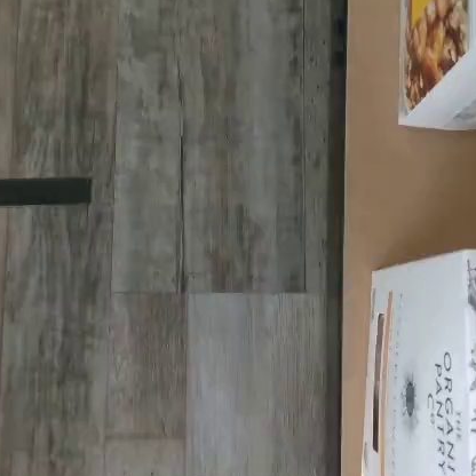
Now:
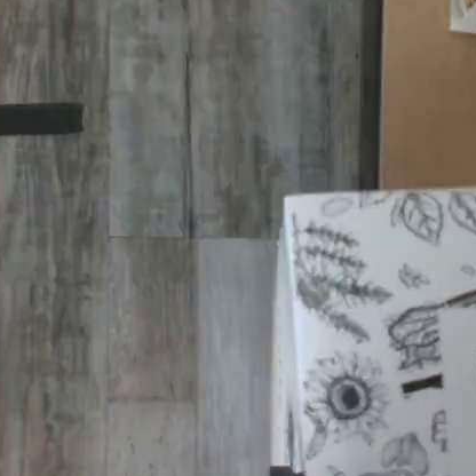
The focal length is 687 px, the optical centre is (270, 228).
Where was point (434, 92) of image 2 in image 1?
[387, 172]
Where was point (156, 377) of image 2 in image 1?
[150, 417]
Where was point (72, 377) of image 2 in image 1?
[74, 417]
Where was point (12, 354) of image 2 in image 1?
[21, 397]
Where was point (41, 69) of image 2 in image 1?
[57, 149]
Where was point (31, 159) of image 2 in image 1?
[45, 225]
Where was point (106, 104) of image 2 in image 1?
[112, 179]
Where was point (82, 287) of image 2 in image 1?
[86, 337]
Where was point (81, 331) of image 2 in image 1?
[84, 376]
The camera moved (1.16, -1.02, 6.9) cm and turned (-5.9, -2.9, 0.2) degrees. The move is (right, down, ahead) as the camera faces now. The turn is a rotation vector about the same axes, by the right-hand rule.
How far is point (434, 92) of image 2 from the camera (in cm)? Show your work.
Same point in image 1: (387, 172)
Lens distortion: small
Without the rotation = (387, 172) rotated by (5.9, 2.9, -0.2) degrees = (425, 98)
Disparity in x = 425 − 434 = -9 px, too small to triangulate
Estimated depth ≈ 33.8 cm
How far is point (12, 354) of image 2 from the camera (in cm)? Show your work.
Same point in image 1: (21, 397)
Lens distortion: small
Without the rotation = (21, 397) rotated by (5.9, 2.9, -0.2) degrees = (65, 322)
Disparity in x = 65 − 12 = 53 px
Pixels from centre = 65 − 270 = -205 px
Depth = (focal length × move right − pixels from centre × move ahead) ÷ disparity = (687 × 1.16 − (-205) × 6.9) ÷ 53 = (796.92 − (-1414.5)) ÷ 53 = 2211.42 ÷ 53 = 41.7 cm
